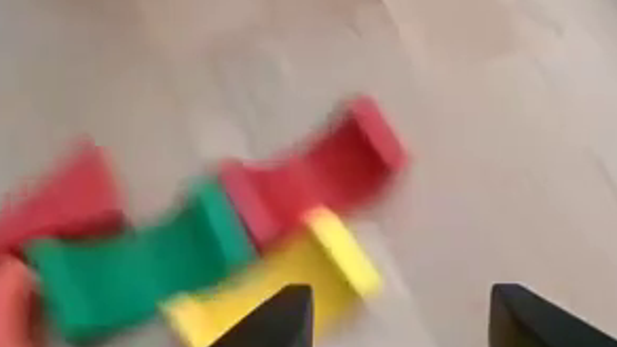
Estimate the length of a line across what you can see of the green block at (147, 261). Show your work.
Real size ≈ 6.0 cm
Edges: (47, 299), (241, 226)
Apparent size = √((241 - 47)² + (299 - 226)²) = 207 px
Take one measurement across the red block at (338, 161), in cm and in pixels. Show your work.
Real size ≈ 5.8 cm
Edges: (240, 210), (393, 135)
Apparent size = √((393 - 240)² + (210 - 135)²) = 170 px
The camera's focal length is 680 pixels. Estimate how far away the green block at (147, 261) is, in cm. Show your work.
Depth = focal length × real size / apparent size = 680 × 6.0 / 207 = 19.7 cm
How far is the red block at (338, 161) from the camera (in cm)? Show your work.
Depth = focal length × real size / apparent size = 680 × 5.8 / 170 = 23.2 cm
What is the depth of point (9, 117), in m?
0.244
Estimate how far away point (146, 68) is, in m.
0.258
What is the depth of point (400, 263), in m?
0.245
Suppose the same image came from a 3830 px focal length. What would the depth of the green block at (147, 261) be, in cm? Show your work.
Depth = focal length × real size / apparent size = 3830 × 6.0 / 207 = 111.0 cm
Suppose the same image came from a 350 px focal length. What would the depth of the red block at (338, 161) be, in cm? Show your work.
Depth = focal length × real size / apparent size = 350 × 5.8 / 170 = 11.9 cm
